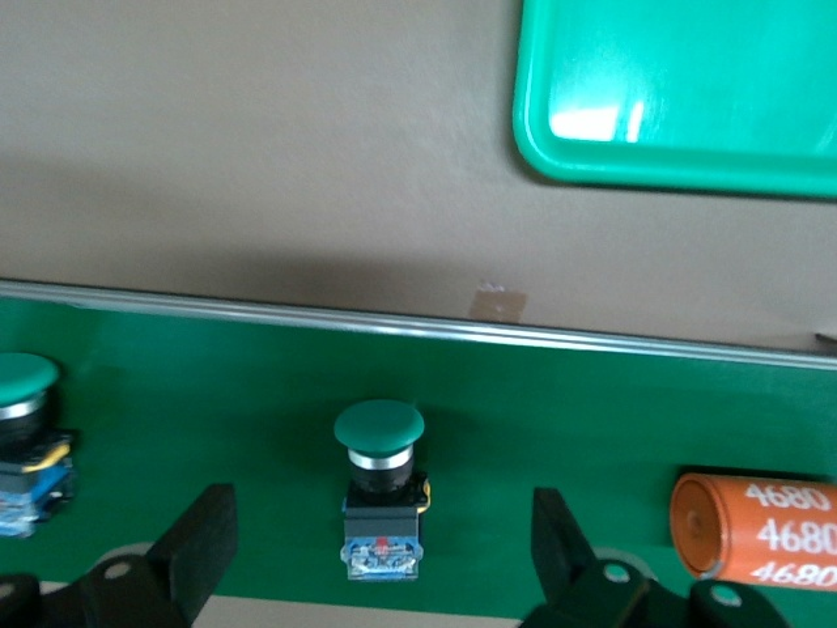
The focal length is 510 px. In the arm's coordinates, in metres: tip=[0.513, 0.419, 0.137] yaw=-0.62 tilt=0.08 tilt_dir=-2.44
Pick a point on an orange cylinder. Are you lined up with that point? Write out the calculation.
Orange cylinder: pixel (756, 530)
Going straight down, the gripper lands at: (398, 426)
Offset right in the picture: about 0.149 m
Offset up in the picture: about -0.041 m
Picture right, in the arm's axes = (cos(yaw), sin(yaw)) = (cos(-0.62), sin(-0.62)) = (0.814, -0.581)
Picture up, in the arm's axes = (-sin(yaw), cos(yaw)) = (0.581, 0.814)
Move = offset right * picture right + offset up * picture up = 0.149 * (0.814, -0.581) + (-0.041) * (0.581, 0.814) = (0.097, -0.120) m
New position = tip + move = (0.513, 0.419) + (0.097, -0.120) = (0.610, 0.299) m
Distance to move = sqrt(0.097^2 + (-0.120)^2) = 0.154 m
Lined up (within 0.02 m)? 0.154 >= 0.02, so no
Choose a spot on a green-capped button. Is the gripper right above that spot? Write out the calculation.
Green-capped button: pixel (379, 428)
Going straight down, the gripper lands at: (398, 426)
Offset right in the picture: about -0.008 m
Offset up in the picture: about -0.002 m
Picture right, in the arm's axes = (cos(yaw), sin(yaw)) = (cos(-0.62), sin(-0.62)) = (0.814, -0.581)
Picture up, in the arm's axes = (-sin(yaw), cos(yaw)) = (0.581, 0.814)
Move = offset right * picture right + offset up * picture up = -0.008 * (0.814, -0.581) + (-0.002) * (0.581, 0.814) = (-0.008, 0.003) m
New position = tip + move = (0.513, 0.419) + (-0.008, 0.003) = (0.505, 0.422) m
Distance to move = sqrt((-0.008)^2 + 0.003^2) = 0.009 m
Lined up (within 0.02 m)? 0.009 < 0.02, so yes
